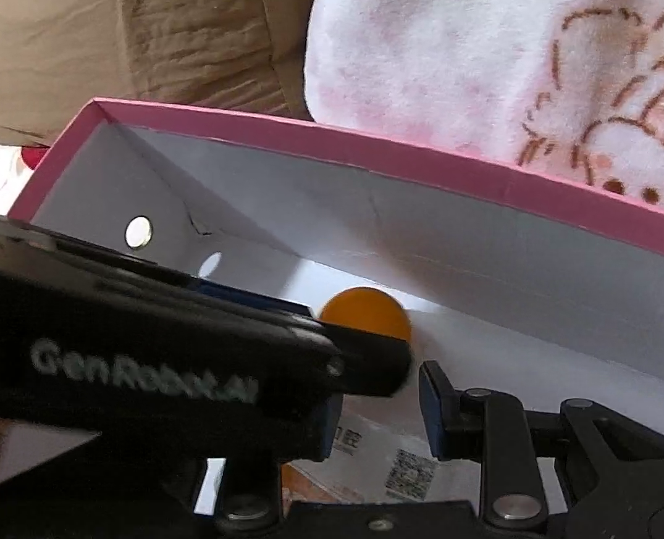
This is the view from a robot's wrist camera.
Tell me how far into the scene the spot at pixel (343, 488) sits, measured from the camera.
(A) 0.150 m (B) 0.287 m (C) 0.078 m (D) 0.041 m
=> (A)
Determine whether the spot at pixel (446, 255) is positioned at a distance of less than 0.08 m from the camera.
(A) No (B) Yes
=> (A)
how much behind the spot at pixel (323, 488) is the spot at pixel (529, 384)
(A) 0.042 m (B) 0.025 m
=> (B)
